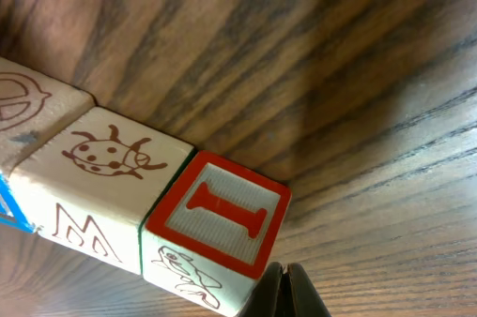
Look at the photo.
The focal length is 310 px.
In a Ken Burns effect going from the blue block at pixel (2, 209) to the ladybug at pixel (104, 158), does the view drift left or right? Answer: right
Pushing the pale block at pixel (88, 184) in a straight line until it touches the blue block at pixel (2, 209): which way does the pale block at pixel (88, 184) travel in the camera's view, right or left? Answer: left
